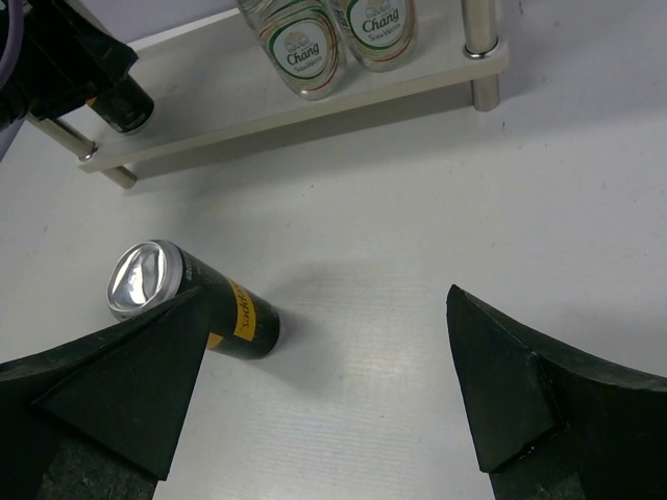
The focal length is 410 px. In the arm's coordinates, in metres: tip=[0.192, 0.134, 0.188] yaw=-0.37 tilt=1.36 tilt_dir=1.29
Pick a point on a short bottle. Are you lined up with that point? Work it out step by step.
Short bottle: at (378, 28)
Spot straight below the gripper: (429, 378)
Offset right in the image: about 0.004 m
Offset up in the image: about 0.253 m
Image right, in the arm's axes = (cos(yaw), sin(yaw)) = (cos(-0.37), sin(-0.37)) = (0.932, -0.362)
Image up, in the arm's axes = (-sin(yaw), cos(yaw)) = (0.362, 0.932)
Move = offset right * image right + offset up * image up = 0.004 * (0.932, -0.362) + 0.253 * (0.362, 0.932) = (0.095, 0.234) m
Target = tip + move = (0.192, 0.134) + (0.095, 0.234) = (0.287, 0.368) m
Distance to move = sqrt(0.095^2 + 0.234^2) = 0.253 m
Lined up (within 0.02 m)? 0.253 >= 0.02, so no
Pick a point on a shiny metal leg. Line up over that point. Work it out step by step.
Shiny metal leg: at (480, 25)
Spot straight below the gripper: (429, 378)
Offset right in the image: about 0.080 m
Offset up in the image: about 0.245 m
Image right, in the arm's axes = (cos(yaw), sin(yaw)) = (cos(-0.37), sin(-0.37)) = (0.932, -0.362)
Image up, in the arm's axes = (-sin(yaw), cos(yaw)) = (0.362, 0.932)
Move = offset right * image right + offset up * image up = 0.080 * (0.932, -0.362) + 0.245 * (0.362, 0.932) = (0.163, 0.199) m
Target = tip + move = (0.192, 0.134) + (0.163, 0.199) = (0.355, 0.333) m
Distance to move = sqrt(0.163^2 + 0.199^2) = 0.257 m
Lined up before moving (within 0.02 m)? 0.257 >= 0.02, so no
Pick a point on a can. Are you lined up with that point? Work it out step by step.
Can: at (123, 106)
Spot straight below the gripper: (429, 378)
Offset right in the image: about -0.287 m
Offset up in the image: about 0.284 m
Image right, in the arm's axes = (cos(yaw), sin(yaw)) = (cos(-0.37), sin(-0.37)) = (0.932, -0.362)
Image up, in the arm's axes = (-sin(yaw), cos(yaw)) = (0.362, 0.932)
Move = offset right * image right + offset up * image up = -0.287 * (0.932, -0.362) + 0.284 * (0.362, 0.932) = (-0.165, 0.369) m
Target = tip + move = (0.192, 0.134) + (-0.165, 0.369) = (0.027, 0.503) m
Distance to move = sqrt((-0.165)^2 + 0.369^2) = 0.404 m
Lined up (within 0.02 m)? 0.404 >= 0.02, so no
